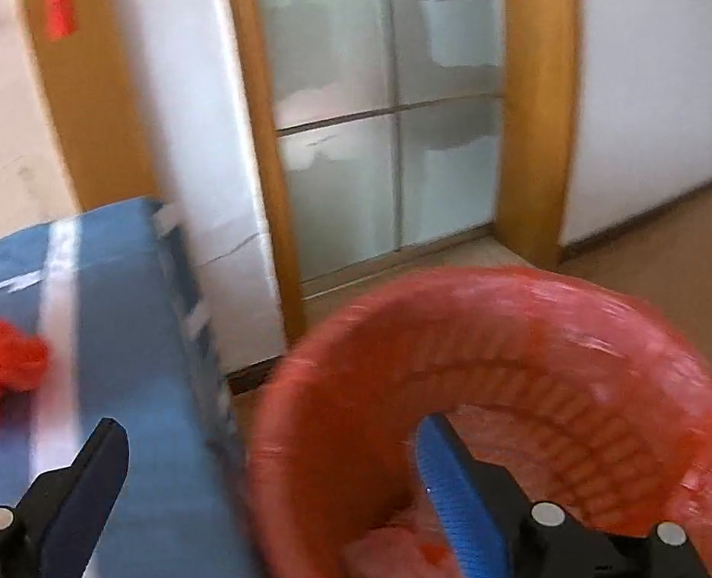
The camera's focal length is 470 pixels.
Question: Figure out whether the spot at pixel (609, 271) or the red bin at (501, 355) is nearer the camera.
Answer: The red bin at (501, 355), I think.

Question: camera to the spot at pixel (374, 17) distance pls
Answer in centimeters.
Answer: 114.7 cm, roughly.

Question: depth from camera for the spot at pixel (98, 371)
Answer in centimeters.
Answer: 24.3 cm from the camera.

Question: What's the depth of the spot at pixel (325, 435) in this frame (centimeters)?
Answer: Somewhere near 25.2 cm.

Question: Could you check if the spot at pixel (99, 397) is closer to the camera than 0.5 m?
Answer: Yes.

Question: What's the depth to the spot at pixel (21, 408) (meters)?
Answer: Looks like 0.216 m.

